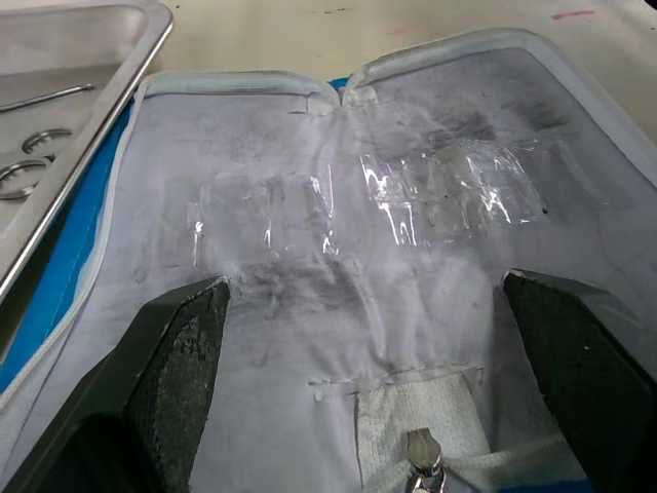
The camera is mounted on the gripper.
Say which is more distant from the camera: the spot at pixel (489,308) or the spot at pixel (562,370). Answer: spot at pixel (489,308)
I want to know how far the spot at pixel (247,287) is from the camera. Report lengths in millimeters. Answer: 108
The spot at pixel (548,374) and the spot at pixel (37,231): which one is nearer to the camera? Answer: spot at pixel (548,374)
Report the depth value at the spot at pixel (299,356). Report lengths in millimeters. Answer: 95
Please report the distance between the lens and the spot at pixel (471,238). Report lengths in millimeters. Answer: 109
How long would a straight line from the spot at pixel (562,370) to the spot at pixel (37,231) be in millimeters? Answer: 129
